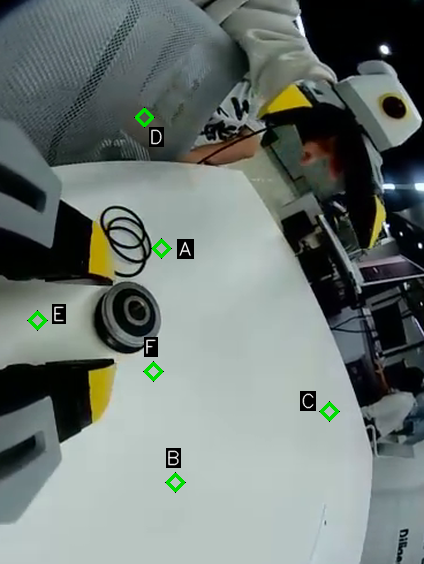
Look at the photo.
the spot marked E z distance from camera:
4 inches.
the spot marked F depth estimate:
6 inches.
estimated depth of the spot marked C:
16 inches.
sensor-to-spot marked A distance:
9 inches.
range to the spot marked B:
5 inches.
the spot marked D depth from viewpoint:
9 inches.
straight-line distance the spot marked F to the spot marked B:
3 inches.
